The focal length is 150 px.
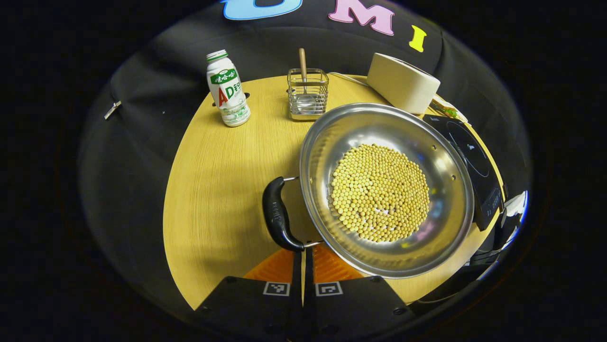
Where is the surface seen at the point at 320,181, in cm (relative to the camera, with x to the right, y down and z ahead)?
(2.3, 1.1, 19.9)

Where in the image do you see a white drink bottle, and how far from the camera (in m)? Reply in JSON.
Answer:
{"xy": [228, 89], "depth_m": 0.206}

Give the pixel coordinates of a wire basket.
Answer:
[308, 94]

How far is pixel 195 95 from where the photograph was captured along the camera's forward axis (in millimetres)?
410

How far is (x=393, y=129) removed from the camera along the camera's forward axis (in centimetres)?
23.3

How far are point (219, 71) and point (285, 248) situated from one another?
0.299 metres

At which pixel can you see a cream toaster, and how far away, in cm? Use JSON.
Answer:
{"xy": [403, 83], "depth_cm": 26.7}

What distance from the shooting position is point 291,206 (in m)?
0.200

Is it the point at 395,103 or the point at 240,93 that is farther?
the point at 395,103

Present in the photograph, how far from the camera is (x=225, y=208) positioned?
197mm

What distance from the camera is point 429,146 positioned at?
0.211m

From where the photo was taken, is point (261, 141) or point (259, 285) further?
point (261, 141)

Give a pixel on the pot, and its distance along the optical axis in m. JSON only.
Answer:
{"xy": [387, 190], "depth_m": 0.205}

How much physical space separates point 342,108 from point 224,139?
0.229 m

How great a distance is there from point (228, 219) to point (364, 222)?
0.186 metres

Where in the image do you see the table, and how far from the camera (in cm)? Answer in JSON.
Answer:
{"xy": [208, 190], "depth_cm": 20.9}

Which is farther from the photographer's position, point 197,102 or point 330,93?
point 197,102

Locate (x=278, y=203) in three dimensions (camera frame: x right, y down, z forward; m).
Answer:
(-0.021, 0.028, 0.125)

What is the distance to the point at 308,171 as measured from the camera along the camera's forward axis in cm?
14.8

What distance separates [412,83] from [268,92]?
1.327 ft

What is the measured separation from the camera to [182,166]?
22.8 centimetres

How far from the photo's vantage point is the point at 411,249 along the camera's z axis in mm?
145
